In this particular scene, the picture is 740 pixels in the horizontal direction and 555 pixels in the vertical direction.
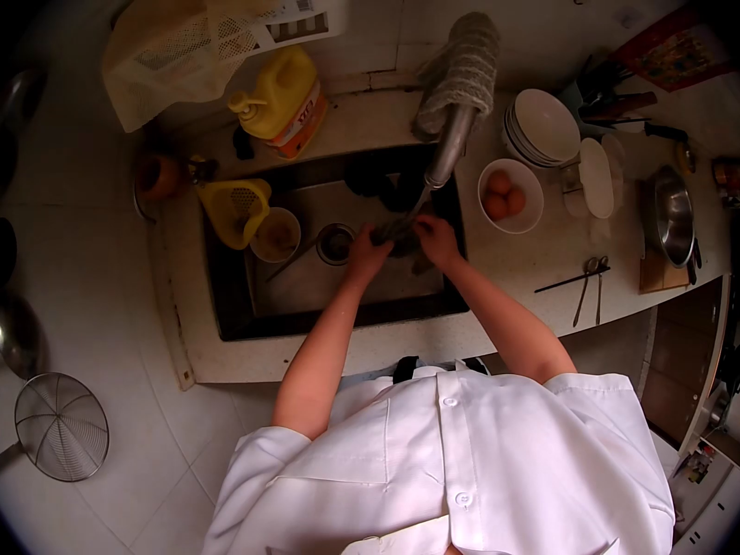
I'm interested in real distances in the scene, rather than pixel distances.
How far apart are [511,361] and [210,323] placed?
23.09 inches

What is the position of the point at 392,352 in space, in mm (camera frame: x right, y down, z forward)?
(45, 150, 554)

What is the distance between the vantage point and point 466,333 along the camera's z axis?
0.551m

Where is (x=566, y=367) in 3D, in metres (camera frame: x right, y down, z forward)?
(0.233, 0.105, 0.266)

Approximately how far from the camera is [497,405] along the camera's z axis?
0.220m

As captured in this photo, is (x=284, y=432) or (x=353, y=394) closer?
(x=284, y=432)

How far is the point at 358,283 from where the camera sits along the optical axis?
17.71 inches

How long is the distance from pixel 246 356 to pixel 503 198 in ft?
2.023

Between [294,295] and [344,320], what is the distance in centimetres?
40.1

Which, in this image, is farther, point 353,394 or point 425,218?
point 425,218

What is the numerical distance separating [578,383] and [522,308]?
0.437 feet

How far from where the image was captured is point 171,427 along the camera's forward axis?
45.5 cm

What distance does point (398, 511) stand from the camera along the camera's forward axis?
0.144m

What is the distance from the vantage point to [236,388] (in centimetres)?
83.7

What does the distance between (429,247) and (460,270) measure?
7.0 centimetres

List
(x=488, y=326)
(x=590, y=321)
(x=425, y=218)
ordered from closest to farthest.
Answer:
1. (x=488, y=326)
2. (x=425, y=218)
3. (x=590, y=321)

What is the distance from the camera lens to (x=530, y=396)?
0.223m

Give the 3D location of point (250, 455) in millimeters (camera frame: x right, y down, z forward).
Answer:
(-114, 168, 214)

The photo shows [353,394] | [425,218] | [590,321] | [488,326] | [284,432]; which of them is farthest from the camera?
[590,321]

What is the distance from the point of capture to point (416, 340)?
1.808 feet

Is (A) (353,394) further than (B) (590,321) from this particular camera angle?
No

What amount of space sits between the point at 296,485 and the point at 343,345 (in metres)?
0.242

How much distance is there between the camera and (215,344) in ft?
1.841
